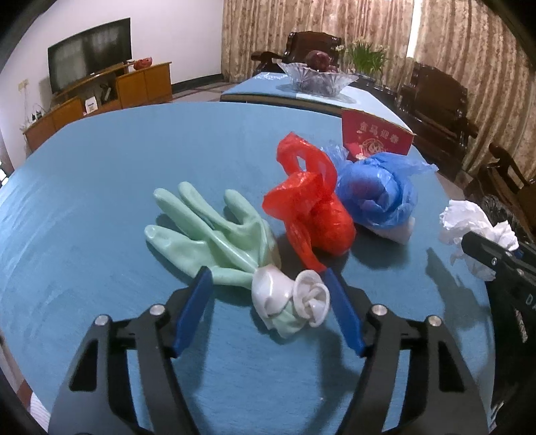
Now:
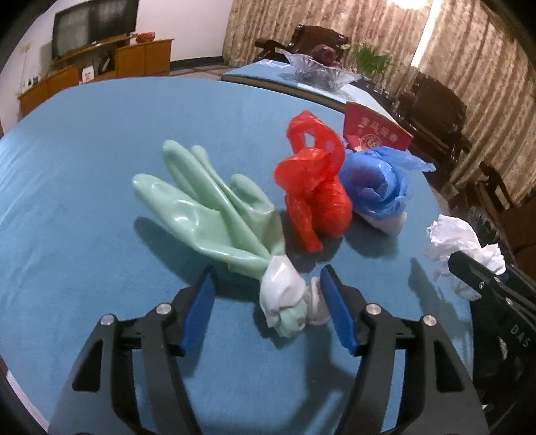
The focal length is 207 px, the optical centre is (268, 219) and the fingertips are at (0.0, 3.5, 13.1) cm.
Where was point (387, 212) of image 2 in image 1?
[390, 223]
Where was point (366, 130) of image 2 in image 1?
[366, 135]
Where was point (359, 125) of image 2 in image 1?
[358, 132]
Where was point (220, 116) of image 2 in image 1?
[221, 141]
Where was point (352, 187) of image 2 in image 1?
[353, 200]
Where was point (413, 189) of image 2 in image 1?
[417, 194]
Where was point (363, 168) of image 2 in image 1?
[361, 180]
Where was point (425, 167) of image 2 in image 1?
[426, 170]
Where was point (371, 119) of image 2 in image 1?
[369, 123]
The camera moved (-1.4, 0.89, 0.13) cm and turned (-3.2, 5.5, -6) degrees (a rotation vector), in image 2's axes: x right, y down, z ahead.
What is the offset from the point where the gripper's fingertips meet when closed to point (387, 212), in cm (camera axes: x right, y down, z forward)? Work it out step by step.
Same point in image 1: (390, 223)
Lens distortion: significant, but it mostly cancels in the depth
Without the rotation = (390, 223) rotated by (3.2, -5.5, 6) degrees = (364, 223)
Shift in x = 364 - 387 = -23 px
Pixels from centre = 364 - 268 = 96 px
Depth = (focal length * move right - pixels from centre * move ahead) / shift = (207 * (-1.4) - 96 * 0.13) / (-23) = (-289.8 - 12.48) / (-23) = -302.28 / (-23) = 13.1 cm
Right of the camera ≈ 8.5 cm
Down from the camera ≈ -0.5 cm
From the fingertips = (right, down, depth) - fingertips = (8.5, -0.5, 13.1) - (0.0, 3.5, 13.1) = (8.5, -4.0, 0.0) cm
Would the fingertips close on that exact spot? no
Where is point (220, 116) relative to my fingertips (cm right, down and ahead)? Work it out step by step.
Same point in image 1: (221, 141)
Lens distortion: too large to triangulate
Estimated depth ≈ 26.4 cm
Right of the camera ≈ -6.9 cm
Down from the camera ≈ -14.7 cm
From the fingertips = (right, down, depth) - fingertips = (-6.9, -14.7, 26.4) - (0.0, 3.5, 13.1) = (-6.9, -18.2, 13.3) cm
Would the fingertips close on that exact spot? no
